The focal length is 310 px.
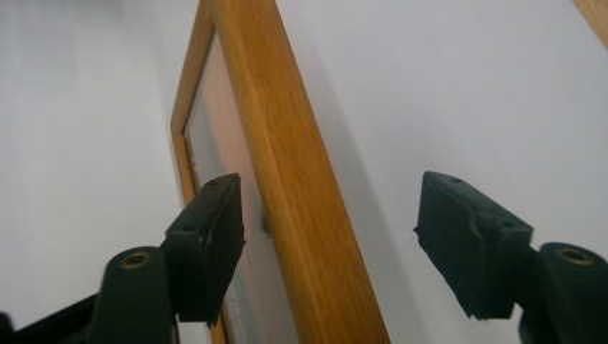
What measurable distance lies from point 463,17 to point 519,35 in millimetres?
46

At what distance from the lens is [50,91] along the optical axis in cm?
20.4

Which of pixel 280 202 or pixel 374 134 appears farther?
pixel 374 134

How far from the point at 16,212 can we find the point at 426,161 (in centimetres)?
25.6

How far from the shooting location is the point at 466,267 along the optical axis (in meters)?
0.076

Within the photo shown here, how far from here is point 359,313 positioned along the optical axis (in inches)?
2.96

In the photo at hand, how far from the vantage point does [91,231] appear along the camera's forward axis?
0.183 meters

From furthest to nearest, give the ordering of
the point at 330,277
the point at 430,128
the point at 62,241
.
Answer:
the point at 430,128, the point at 62,241, the point at 330,277

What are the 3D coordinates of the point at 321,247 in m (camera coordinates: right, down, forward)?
(0.005, 0.019, 0.078)

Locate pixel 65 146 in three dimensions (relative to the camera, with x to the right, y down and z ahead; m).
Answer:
(-0.150, -0.016, 0.194)

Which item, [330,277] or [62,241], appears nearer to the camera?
[330,277]

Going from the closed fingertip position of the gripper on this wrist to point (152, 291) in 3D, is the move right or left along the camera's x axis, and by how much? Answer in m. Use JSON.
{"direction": "left", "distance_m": 0.036}

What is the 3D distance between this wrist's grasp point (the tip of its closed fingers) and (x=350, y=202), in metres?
0.089

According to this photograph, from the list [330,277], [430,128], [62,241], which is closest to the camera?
[330,277]

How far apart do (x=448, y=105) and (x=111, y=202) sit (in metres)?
0.234

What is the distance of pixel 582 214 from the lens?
0.682 feet

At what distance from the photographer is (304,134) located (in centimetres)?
8.8

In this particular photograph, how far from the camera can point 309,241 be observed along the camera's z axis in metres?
0.078

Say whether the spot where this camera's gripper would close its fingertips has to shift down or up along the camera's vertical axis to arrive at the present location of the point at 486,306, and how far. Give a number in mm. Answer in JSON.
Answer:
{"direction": "down", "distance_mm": 22}

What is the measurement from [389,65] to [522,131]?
4.19 inches

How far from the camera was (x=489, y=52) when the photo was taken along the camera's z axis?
0.781ft

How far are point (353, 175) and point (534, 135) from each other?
137 mm

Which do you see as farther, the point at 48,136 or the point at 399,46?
the point at 399,46

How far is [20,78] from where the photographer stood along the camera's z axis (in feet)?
0.673

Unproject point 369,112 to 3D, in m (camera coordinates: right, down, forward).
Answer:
(0.046, -0.042, 0.217)

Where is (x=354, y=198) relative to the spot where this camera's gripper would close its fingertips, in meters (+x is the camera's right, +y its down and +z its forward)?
(0.024, 0.008, 0.087)

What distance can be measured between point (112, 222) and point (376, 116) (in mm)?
181
